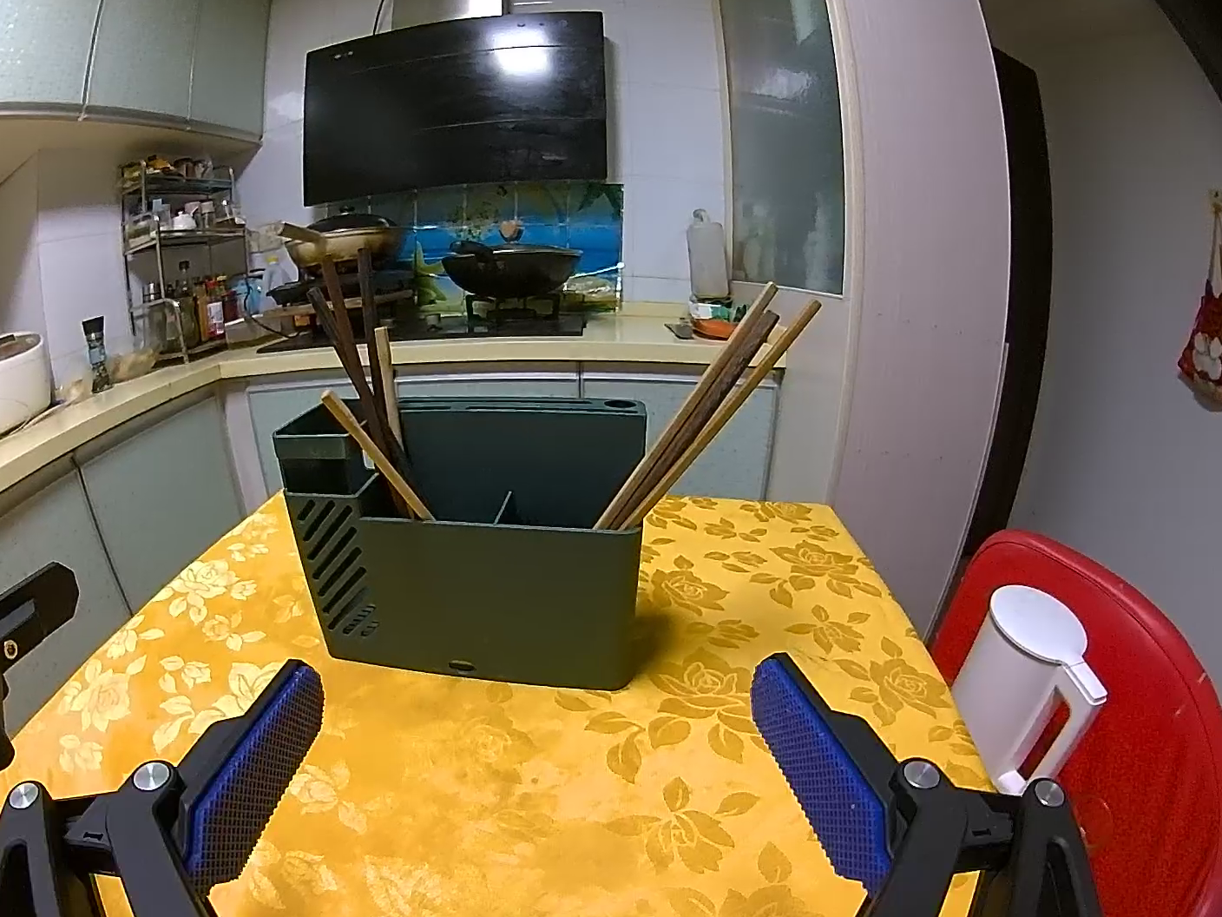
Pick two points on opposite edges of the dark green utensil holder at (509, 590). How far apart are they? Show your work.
Real size ≈ 17.3 cm
Edge pixels: (449, 674), (461, 399)
Size in pixels = √((461 - 449)² + (674 - 399)²) = 275 px
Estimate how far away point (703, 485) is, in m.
1.037
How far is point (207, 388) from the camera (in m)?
1.003
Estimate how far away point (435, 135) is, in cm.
112.4
